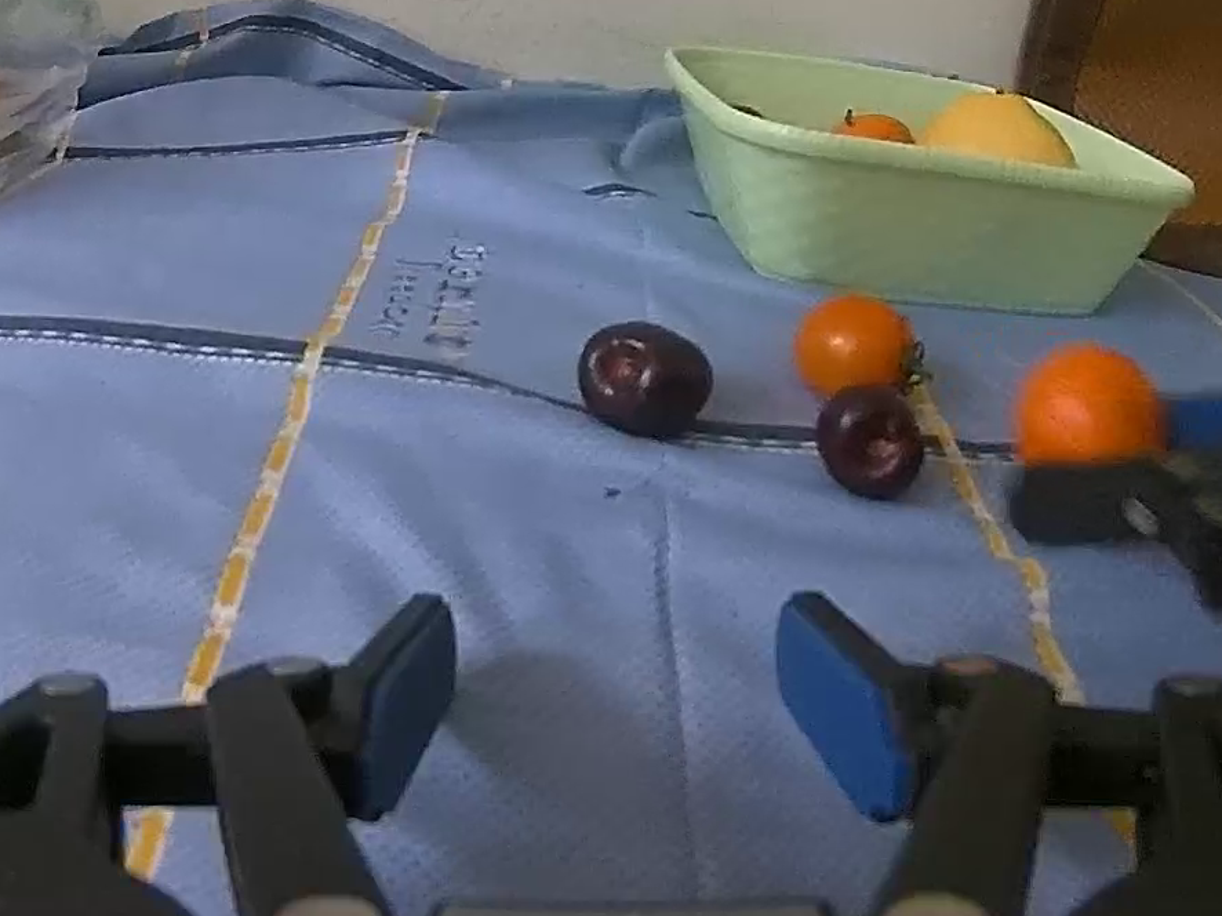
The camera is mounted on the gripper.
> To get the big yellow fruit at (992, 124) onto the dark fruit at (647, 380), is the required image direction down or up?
down
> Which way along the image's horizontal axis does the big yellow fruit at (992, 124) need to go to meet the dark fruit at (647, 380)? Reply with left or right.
left
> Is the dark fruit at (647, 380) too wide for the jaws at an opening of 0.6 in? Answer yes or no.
Yes
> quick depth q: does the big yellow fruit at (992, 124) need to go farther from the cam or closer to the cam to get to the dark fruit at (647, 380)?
closer
